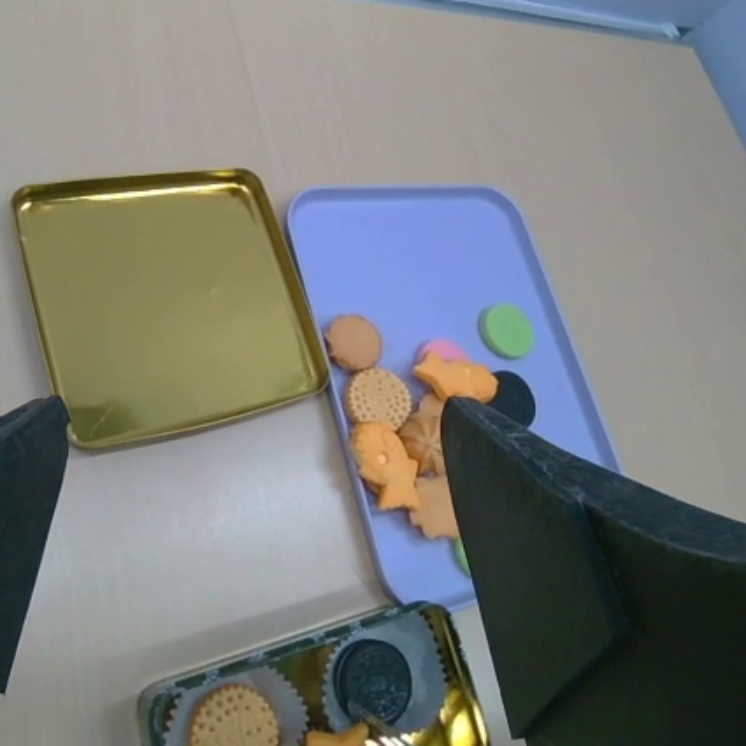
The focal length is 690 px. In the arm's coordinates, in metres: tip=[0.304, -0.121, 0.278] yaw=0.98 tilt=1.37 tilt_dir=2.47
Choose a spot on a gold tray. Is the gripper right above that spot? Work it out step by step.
Gold tray: pixel (176, 325)
Going straight down, the gripper lands at: (105, 570)
Gap right in the image ~ 0.028 m
Gap up in the image ~ 0.152 m
Image right, in the arm's axes = (cos(yaw), sin(yaw)) = (cos(0.98), sin(0.98)) = (0.557, 0.830)
Image up, in the arm's axes = (-sin(yaw), cos(yaw)) = (-0.830, 0.557)
Move = gap right * image right + gap up * image up = 0.028 * (0.557, 0.830) + 0.152 * (-0.830, 0.557) = (-0.111, 0.108) m
Goal = tip + move = (0.304, -0.121) + (-0.111, 0.108) = (0.193, -0.013) m
Distance to move = sqrt((-0.111)**2 + 0.108**2) = 0.155 m
Lined up (within 0.02 m)? 0.155 >= 0.02, so no
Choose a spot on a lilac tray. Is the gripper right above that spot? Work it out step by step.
Lilac tray: pixel (413, 258)
Going straight down, the gripper lands at: (105, 570)
Gap right in the image ~ 0.208 m
Gap up in the image ~ 0.237 m
Image right, in the arm's axes = (cos(yaw), sin(yaw)) = (cos(0.98), sin(0.98)) = (0.557, 0.830)
Image up, in the arm's axes = (-sin(yaw), cos(yaw)) = (-0.830, 0.557)
Move = gap right * image right + gap up * image up = 0.208 * (0.557, 0.830) + 0.237 * (-0.830, 0.557) = (-0.081, 0.305) m
Goal = tip + move = (0.304, -0.121) + (-0.081, 0.305) = (0.223, 0.184) m
Distance to move = sqrt((-0.081)**2 + 0.305**2) = 0.316 m
Lined up (within 0.02 m)? 0.316 >= 0.02, so no
